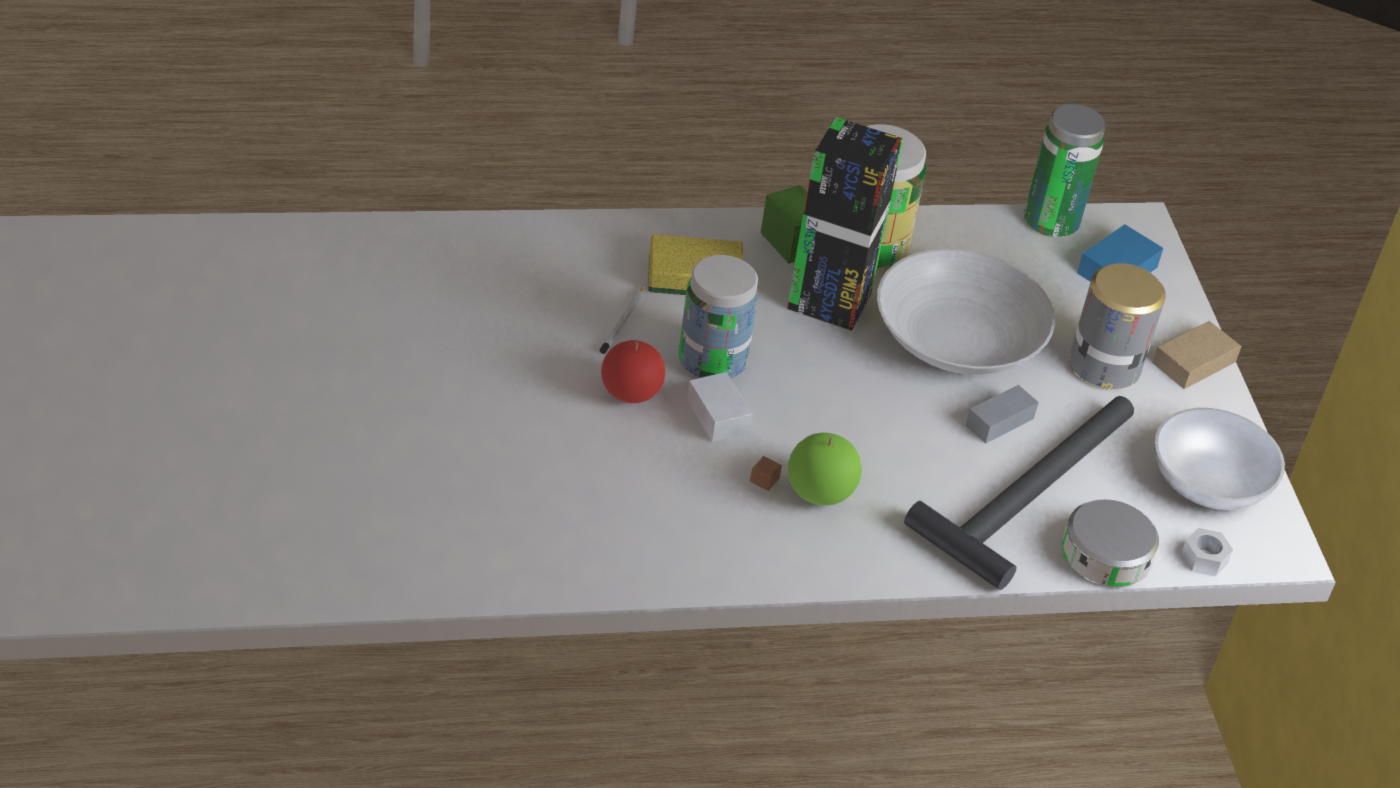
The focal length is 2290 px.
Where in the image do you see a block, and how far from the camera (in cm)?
[1001,413], 221.4 cm

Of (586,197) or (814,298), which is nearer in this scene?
(814,298)

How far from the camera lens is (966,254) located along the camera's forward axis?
235.8 cm

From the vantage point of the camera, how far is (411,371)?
86.80 inches

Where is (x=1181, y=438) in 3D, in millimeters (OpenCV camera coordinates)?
(469, 43, 2227)

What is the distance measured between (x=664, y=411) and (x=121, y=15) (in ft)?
7.306

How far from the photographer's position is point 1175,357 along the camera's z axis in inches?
90.52

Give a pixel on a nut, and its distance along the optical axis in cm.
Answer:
[1208,544], 213.6 cm

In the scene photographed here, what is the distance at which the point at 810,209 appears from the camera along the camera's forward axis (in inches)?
87.94

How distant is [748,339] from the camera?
221.7cm

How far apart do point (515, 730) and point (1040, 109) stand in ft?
5.642

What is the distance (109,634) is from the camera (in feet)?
6.356

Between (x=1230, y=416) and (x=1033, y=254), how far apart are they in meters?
0.313

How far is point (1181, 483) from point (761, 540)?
40.3cm

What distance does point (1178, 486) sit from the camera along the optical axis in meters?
2.154

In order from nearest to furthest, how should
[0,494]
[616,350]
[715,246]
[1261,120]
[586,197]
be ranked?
[0,494] → [616,350] → [715,246] → [586,197] → [1261,120]

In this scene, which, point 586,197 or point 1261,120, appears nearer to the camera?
point 586,197

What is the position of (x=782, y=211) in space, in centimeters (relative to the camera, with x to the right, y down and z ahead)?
(8.5, -18.8, 235.7)

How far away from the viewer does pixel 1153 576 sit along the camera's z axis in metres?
2.111
